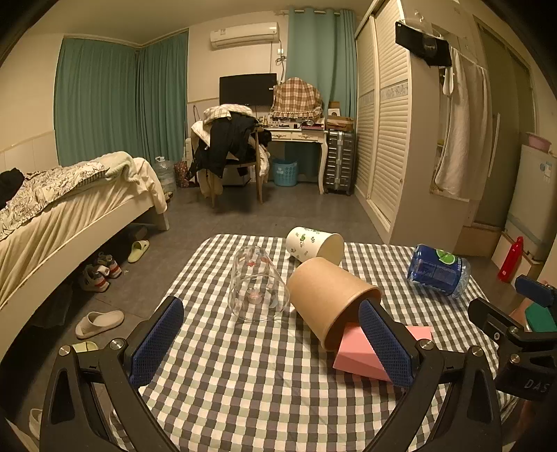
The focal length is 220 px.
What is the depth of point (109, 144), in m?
2.185
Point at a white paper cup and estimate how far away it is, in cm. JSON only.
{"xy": [306, 243], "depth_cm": 33.1}
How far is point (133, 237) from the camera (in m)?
1.404
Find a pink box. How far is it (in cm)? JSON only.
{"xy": [357, 356], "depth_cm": 16.8}
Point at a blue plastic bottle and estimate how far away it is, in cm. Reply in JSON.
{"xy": [436, 269], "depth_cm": 26.3}
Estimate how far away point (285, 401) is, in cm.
16.6
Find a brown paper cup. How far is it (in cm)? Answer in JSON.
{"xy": [326, 294], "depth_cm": 20.7}
